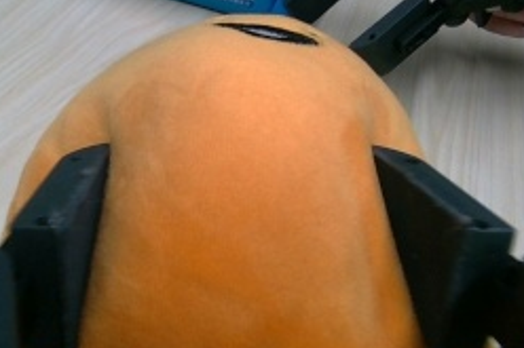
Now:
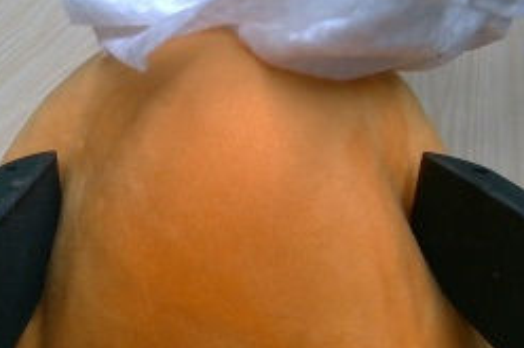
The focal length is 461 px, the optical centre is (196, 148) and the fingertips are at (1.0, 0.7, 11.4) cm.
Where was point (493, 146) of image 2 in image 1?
[488, 175]
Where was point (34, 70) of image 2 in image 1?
[49, 85]
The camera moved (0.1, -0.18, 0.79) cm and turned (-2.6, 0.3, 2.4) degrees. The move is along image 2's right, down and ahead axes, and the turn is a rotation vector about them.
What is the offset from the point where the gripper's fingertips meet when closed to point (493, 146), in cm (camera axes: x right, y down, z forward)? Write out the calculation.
Same point in image 1: (488, 175)
Lens distortion: small
With the camera's turn undone = (488, 175) rotated by (2.6, -0.3, -2.4) degrees = (485, 142)
Parallax in x = 485 - 493 = -8 px, too small to triangulate
Depth by eye ≈ 21.8 cm
Right of the camera ≈ 14.2 cm
Down from the camera ≈ -0.1 cm
From the fingertips = (right, down, depth) - fingertips = (14.2, -0.1, 21.8) - (1.0, 0.7, 11.4) = (13.2, -0.8, 10.4) cm
Would closing now pinch that exact spot? no
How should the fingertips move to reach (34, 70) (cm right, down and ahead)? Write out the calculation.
Same point in image 1: (49, 85)
Lens distortion: small
With the camera's turn undone = (49, 85) rotated by (2.6, -0.3, -2.4) degrees = (42, 70)
Parallax in x = 42 - 34 = 8 px, too small to triangulate
Depth by eye ≈ 24.5 cm
Right of the camera = (x - centre x) × depth / focal length = (34 - 196) × 24.5 / 461 = -8.6 cm
Down from the camera = (y - centre y) × depth / focal length = (70 - 148) × 24.5 / 461 = -4.1 cm
From the fingertips = (right, down, depth) - fingertips = (-8.6, -4.1, 24.5) - (1.0, 0.7, 11.4) = (-9.6, -4.8, 13.1) cm
Would closing now pinch that exact spot? no
